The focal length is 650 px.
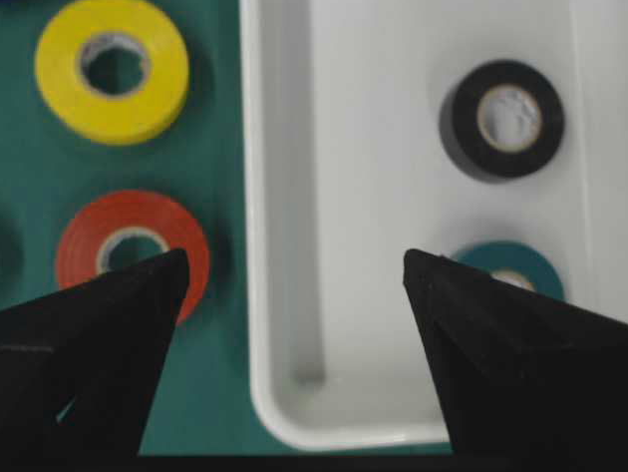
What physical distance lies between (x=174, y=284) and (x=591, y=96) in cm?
32.0

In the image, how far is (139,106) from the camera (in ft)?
1.06

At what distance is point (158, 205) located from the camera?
321mm

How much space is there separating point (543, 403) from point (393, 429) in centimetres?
23.6

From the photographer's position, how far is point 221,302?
338 mm

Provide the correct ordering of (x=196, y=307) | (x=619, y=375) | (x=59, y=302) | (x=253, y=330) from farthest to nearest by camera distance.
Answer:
(x=196, y=307)
(x=253, y=330)
(x=59, y=302)
(x=619, y=375)

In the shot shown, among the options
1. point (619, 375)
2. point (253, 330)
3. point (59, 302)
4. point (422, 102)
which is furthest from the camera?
point (422, 102)

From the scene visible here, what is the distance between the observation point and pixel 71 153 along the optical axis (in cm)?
33.3

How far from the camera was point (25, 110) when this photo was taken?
0.33 m

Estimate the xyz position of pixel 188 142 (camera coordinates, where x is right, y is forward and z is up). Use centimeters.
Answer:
(-6.6, 34.3, 5.0)

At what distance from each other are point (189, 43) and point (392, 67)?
112 millimetres

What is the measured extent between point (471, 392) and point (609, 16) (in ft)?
1.05

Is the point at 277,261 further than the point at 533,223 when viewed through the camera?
No

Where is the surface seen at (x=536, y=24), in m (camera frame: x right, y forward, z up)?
(0.130, 0.380, 0.123)

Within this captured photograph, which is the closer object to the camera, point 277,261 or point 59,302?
point 59,302

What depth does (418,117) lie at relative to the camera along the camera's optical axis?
364 millimetres

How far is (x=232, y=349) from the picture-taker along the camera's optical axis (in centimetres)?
33.6

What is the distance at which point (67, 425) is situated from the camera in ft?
0.39

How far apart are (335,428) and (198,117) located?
0.17m

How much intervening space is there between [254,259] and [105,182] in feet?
0.31

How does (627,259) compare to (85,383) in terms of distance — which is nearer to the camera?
(85,383)

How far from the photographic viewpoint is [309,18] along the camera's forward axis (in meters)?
0.36

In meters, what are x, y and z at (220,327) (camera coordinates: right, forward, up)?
(-0.049, 0.337, -0.048)
